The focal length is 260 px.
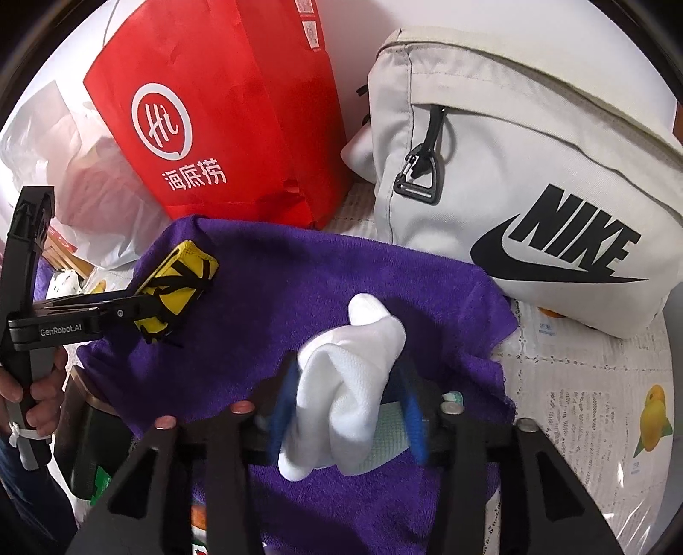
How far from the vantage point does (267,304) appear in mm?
211

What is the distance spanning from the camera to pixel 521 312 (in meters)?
0.171

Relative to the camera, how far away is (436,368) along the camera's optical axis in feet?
0.513

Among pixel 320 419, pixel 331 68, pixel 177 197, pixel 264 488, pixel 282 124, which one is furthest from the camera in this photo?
pixel 177 197

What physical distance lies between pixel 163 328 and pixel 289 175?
170 millimetres

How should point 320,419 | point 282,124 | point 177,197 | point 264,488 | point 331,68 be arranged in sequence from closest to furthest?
point 320,419 < point 264,488 < point 282,124 < point 331,68 < point 177,197

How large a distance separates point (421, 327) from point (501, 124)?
0.457 ft

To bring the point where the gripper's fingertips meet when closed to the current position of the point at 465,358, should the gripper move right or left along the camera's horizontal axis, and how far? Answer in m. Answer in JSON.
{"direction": "right", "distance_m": 0.061}

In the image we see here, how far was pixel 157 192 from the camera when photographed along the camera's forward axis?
241 millimetres

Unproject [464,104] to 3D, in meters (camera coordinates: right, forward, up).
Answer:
(0.068, 0.112, 0.107)

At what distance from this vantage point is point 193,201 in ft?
0.773

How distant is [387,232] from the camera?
0.196m

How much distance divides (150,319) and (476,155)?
0.277m

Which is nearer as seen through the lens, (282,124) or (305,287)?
(282,124)

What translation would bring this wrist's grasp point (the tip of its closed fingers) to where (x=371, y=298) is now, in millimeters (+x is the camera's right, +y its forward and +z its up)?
(13, 27, 32)

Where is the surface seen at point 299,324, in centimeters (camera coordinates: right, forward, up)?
(-3.6, 19.5, -2.6)

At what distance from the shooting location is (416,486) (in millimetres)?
118

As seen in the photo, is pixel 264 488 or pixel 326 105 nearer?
pixel 264 488

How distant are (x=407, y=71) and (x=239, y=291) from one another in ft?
0.729

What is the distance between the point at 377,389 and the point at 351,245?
11.8cm

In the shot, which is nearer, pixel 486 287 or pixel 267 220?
pixel 486 287

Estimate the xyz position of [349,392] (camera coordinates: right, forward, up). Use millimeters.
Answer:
(1, 96, -39)

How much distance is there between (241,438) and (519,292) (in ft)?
0.596

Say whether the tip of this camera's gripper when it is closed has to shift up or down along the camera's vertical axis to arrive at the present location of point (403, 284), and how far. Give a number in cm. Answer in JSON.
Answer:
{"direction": "up", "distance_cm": 4.1}

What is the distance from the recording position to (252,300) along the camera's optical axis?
21.6cm

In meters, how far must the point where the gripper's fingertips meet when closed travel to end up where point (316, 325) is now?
0.068

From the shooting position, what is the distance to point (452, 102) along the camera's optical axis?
116 millimetres
